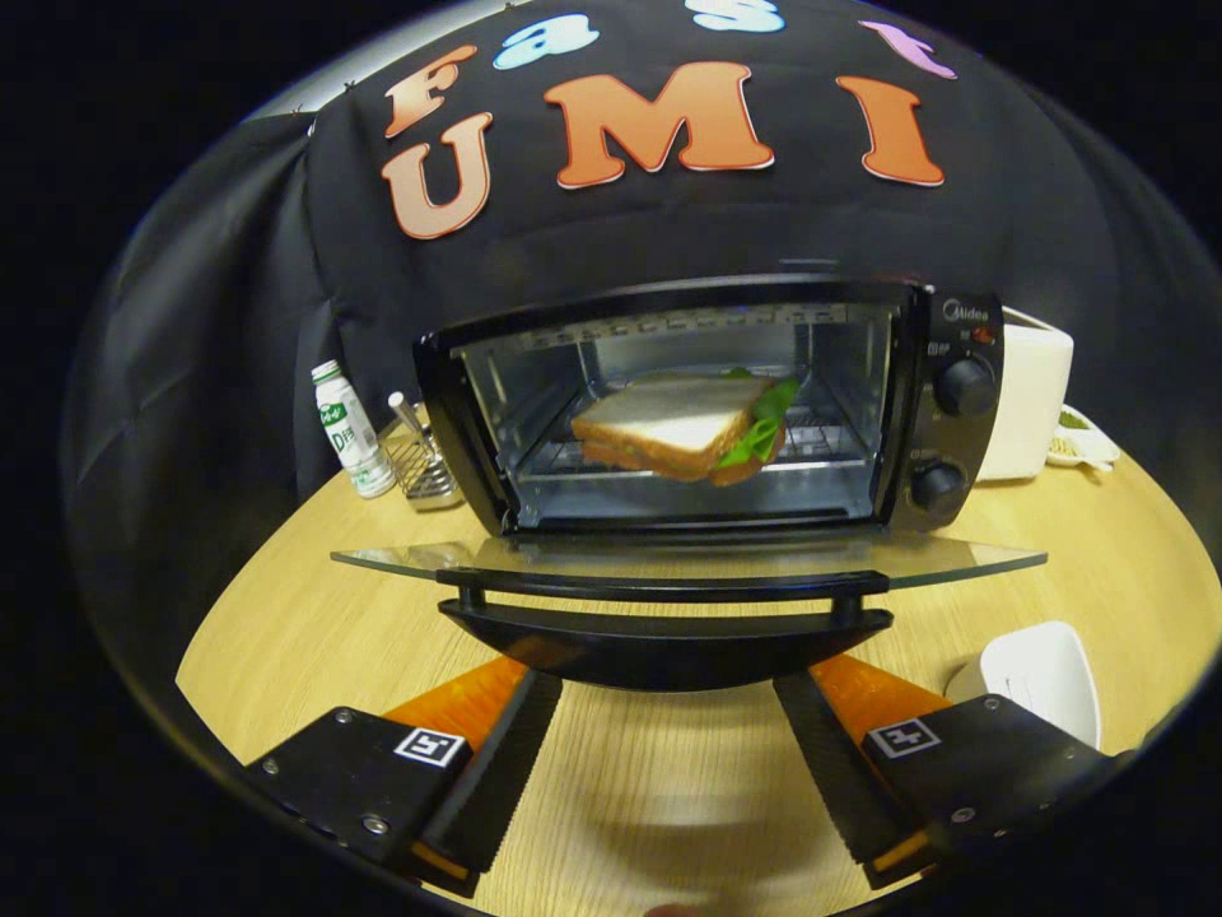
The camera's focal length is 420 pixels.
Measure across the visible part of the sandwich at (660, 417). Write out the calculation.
Real size ≈ 12.3 cm
Endpoints: (588, 407), (785, 436)
Apparent size = √((785 − 588)² + (436 − 407)²) = 199 px
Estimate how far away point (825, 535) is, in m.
0.24
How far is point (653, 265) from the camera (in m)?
0.56
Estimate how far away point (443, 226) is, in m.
0.55
